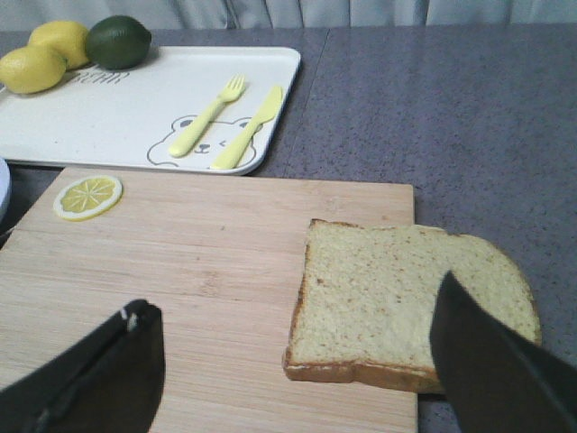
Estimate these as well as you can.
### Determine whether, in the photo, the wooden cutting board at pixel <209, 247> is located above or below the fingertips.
Above

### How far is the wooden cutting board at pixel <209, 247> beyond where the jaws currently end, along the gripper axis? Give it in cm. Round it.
Approximately 21 cm

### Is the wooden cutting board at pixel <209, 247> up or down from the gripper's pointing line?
Down

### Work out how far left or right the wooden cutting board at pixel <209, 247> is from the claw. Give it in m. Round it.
Left 0.06 m

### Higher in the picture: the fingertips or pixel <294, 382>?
The fingertips

